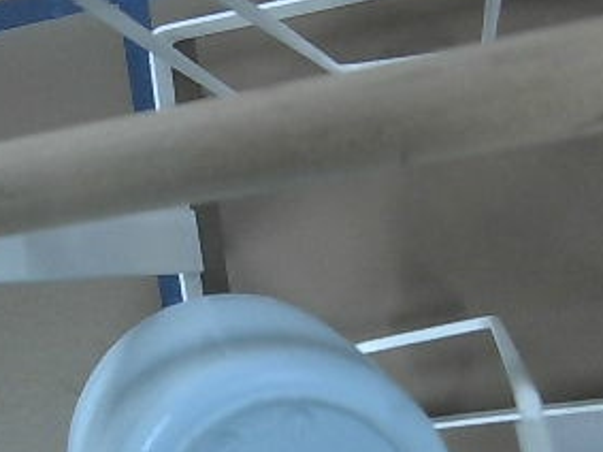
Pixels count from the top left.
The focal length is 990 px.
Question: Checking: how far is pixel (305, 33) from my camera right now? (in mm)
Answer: I'd estimate 310 mm.

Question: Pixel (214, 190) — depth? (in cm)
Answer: Maybe 13 cm.

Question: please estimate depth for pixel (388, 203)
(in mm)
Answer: Close to 301 mm.

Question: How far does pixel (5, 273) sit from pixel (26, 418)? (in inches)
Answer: I get 6 in.

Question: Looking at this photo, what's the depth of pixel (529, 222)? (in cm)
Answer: I'd estimate 29 cm.

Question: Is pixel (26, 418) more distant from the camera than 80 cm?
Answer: nope

